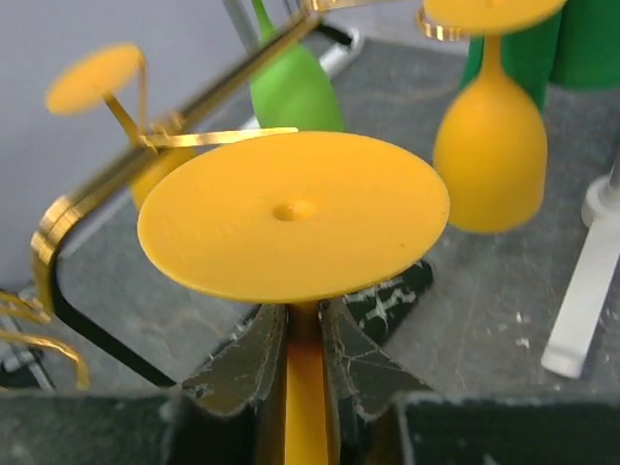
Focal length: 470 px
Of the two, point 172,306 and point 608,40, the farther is point 172,306.
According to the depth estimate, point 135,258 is six hundred fifty-seven millimetres from the camera.
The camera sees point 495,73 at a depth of two hundred ninety-seven millimetres.
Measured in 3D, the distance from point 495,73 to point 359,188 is two hundred twenty-four millimetres.
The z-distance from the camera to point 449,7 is two hundred sixty-two millimetres.
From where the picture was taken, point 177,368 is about five hundred seventeen millimetres away.
